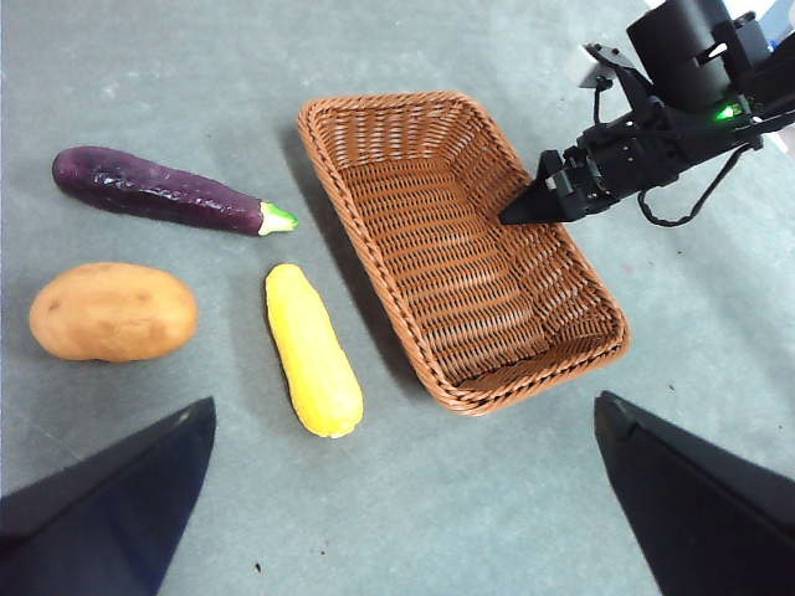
how wide the potato is?
=> About 2.4 inches
